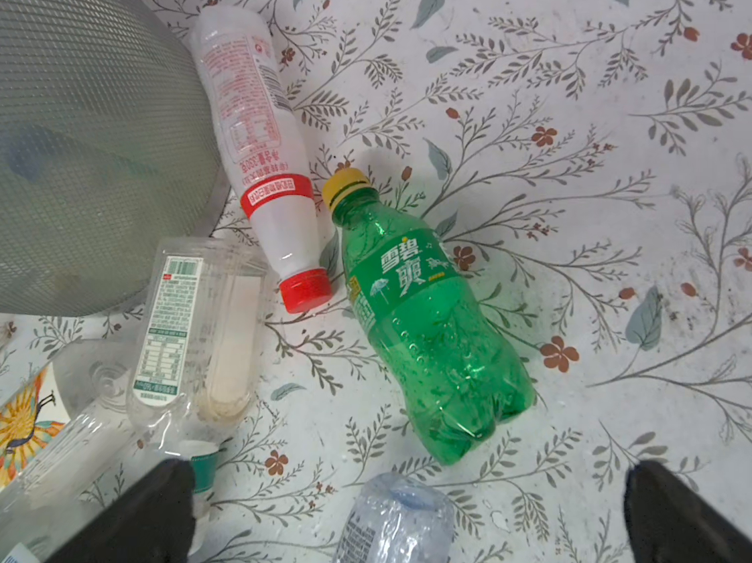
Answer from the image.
**Exchanging the white bottle at (258, 128) with the green bottle at (454, 365), does the white bottle at (258, 128) travel toward the image's left or right side?**
right

**After turning this image a quarter turn counterclockwise, is the cap at (307, 290) below or above the green bottle at (454, 365)?**
below

**If someone blew on the white bottle at (258, 128) from the side facing away from the middle of the photo, which way would it drift in the image, left or right?**
right

